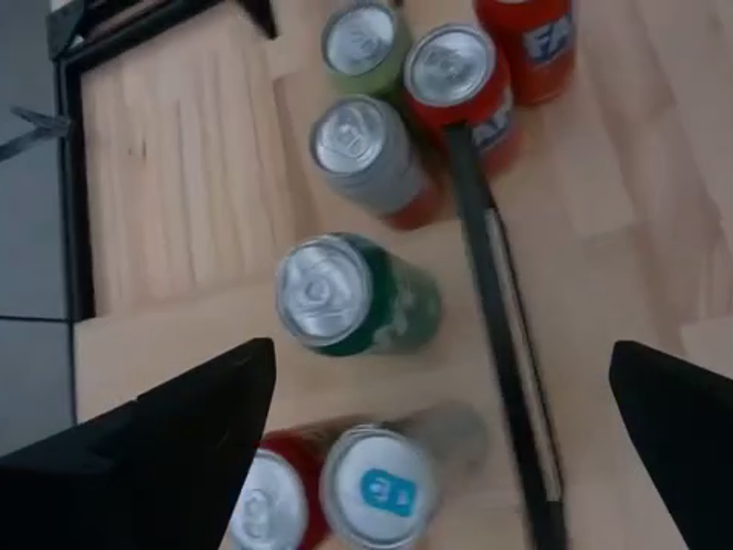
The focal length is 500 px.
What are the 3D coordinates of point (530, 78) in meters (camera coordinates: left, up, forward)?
(-0.117, 0.140, 0.344)

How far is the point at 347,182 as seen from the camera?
31.8cm

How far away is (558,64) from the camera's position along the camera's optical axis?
13.13 inches

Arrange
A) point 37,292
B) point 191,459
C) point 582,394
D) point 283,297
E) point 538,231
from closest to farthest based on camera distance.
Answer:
1. point 191,459
2. point 283,297
3. point 582,394
4. point 538,231
5. point 37,292

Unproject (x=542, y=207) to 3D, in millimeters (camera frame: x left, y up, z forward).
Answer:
(-136, 53, 373)

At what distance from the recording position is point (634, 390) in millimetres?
94

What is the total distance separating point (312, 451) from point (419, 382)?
11.4 cm

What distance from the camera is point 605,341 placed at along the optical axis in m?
0.340

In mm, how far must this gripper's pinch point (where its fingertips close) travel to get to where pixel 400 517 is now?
124

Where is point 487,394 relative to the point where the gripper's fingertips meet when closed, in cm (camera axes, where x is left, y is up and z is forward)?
(-6.4, -6.1, 21.9)

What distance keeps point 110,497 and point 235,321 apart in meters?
0.369

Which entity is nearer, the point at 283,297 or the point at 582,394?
the point at 283,297

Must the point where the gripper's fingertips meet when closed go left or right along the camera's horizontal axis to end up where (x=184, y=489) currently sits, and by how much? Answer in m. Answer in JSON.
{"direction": "left", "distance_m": 0.045}

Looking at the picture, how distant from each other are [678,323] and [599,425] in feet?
0.294

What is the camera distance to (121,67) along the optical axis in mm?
583

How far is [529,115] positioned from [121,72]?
0.462 meters

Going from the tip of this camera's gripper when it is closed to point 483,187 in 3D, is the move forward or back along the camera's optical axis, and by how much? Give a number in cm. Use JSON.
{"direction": "forward", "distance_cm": 10.8}

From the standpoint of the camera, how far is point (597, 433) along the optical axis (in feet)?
1.092

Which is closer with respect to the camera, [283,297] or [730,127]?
[283,297]

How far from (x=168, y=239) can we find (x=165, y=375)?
14.8 cm

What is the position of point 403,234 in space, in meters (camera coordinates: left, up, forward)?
(-0.029, 0.031, 0.374)

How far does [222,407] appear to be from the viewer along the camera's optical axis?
8.3 centimetres

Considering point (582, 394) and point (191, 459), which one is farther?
point (582, 394)

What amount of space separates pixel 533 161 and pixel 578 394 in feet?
0.594

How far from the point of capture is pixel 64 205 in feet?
1.821

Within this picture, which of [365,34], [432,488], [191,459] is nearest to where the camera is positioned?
[191,459]

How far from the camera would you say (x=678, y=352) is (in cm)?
32.0
